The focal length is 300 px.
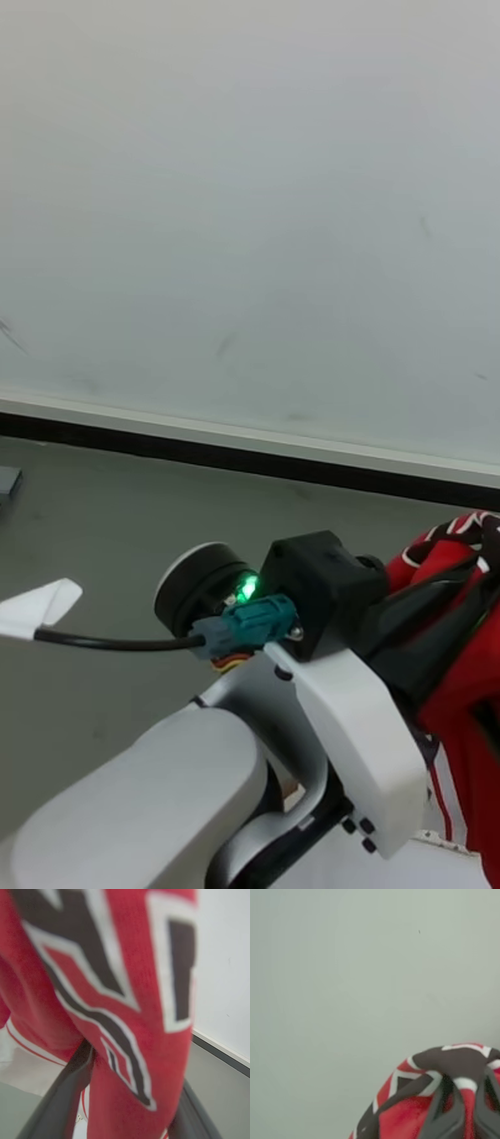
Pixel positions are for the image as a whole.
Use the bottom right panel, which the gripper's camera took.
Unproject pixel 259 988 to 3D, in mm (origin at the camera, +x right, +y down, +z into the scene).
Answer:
(-207, -43, 637)

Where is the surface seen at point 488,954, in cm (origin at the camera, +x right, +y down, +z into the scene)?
(31.6, -17.5, 82.1)

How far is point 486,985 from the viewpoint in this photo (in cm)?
84.7

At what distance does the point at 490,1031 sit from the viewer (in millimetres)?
899

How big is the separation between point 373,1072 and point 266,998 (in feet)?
0.952

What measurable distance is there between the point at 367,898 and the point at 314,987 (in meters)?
0.212

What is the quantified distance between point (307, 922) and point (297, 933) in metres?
0.028

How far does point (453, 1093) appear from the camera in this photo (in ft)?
0.287

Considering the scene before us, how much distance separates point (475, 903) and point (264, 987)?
1.745 feet

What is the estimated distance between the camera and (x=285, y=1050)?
26.80 inches

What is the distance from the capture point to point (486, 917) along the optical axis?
79.0cm

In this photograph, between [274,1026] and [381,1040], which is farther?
[381,1040]

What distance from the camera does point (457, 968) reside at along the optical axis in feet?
2.610

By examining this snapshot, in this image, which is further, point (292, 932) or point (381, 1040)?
point (381, 1040)

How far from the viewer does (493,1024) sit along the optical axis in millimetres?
896

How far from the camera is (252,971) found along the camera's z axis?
0.626m

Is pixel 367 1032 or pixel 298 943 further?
pixel 367 1032

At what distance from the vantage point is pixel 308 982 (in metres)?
0.667

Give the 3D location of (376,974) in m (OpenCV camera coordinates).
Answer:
(0.008, -0.089, 0.716)

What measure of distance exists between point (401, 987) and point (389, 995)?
38 mm

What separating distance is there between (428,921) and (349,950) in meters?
0.204
